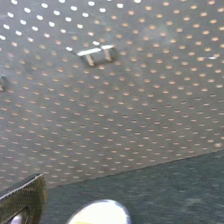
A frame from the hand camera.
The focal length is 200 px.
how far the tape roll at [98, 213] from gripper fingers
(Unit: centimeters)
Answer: 23.4 cm.
